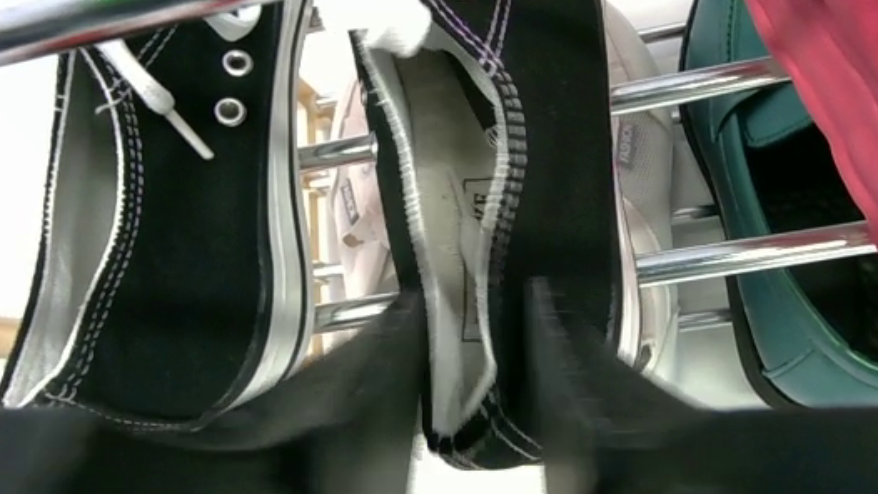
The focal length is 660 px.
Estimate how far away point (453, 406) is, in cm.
12.9
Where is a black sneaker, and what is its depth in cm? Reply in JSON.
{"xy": [169, 311], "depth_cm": 16.1}
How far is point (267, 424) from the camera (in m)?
0.071
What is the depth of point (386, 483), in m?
0.098
